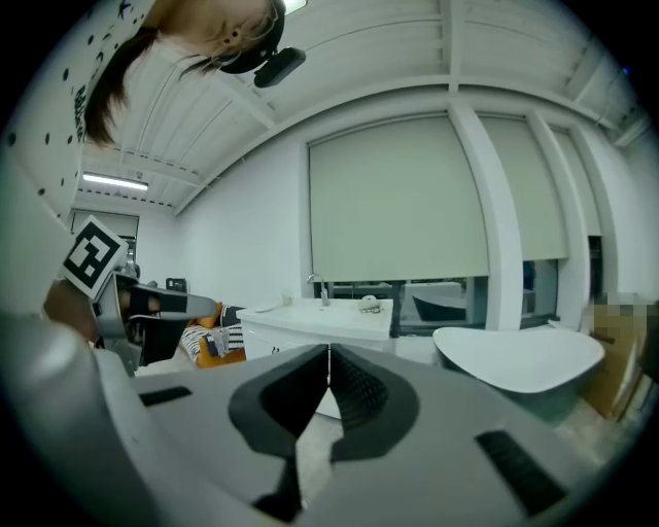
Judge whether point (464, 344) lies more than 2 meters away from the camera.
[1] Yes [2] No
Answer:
2
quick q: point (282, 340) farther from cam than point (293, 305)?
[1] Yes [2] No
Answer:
2
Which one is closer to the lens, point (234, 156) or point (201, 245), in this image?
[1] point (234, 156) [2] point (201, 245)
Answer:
1
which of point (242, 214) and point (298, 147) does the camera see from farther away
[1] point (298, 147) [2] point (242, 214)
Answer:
2
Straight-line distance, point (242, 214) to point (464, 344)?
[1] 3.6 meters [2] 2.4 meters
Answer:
2
